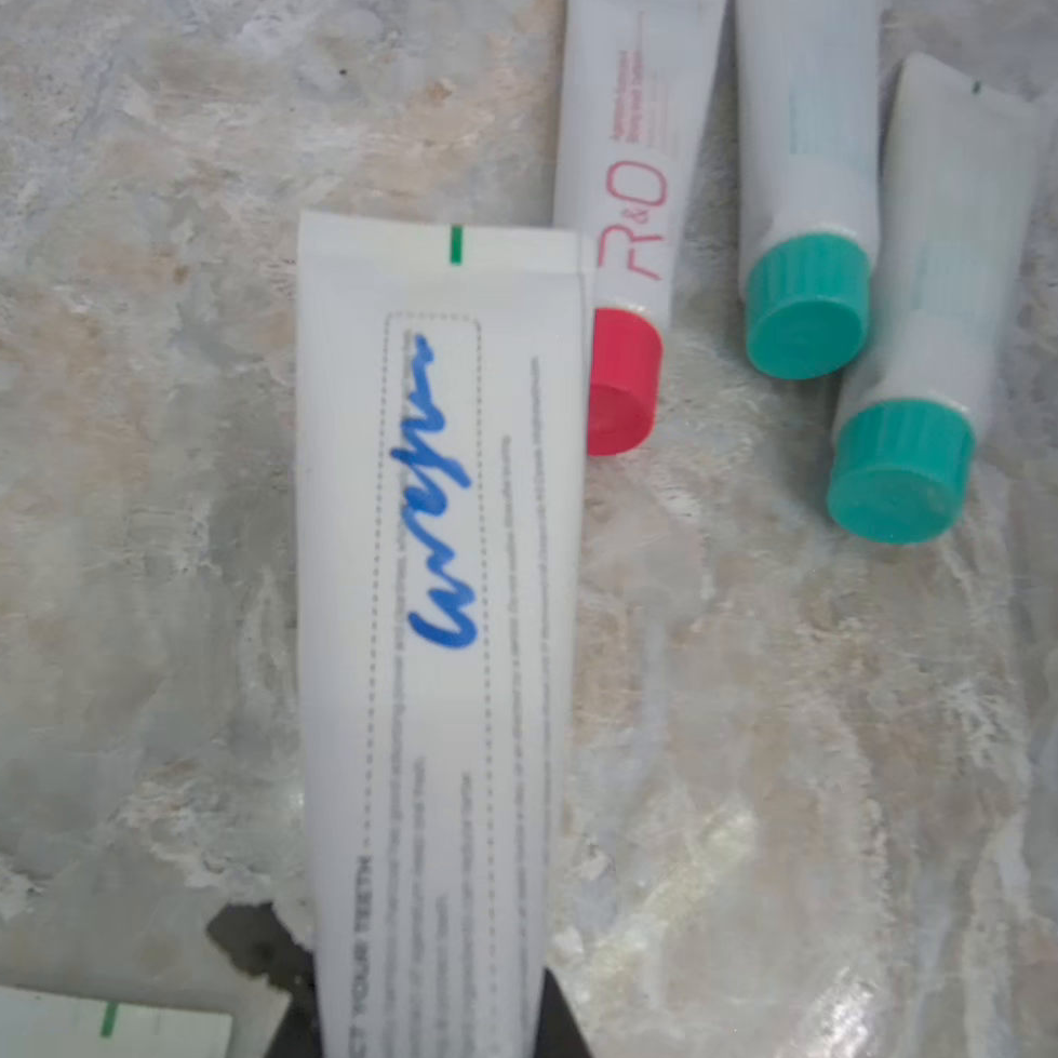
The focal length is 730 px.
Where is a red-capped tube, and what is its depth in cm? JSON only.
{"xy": [638, 153], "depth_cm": 19.0}
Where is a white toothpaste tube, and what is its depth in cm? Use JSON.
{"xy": [433, 714], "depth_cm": 8.3}
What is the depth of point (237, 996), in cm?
14.4
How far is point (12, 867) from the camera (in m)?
0.147
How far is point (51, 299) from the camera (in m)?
0.180
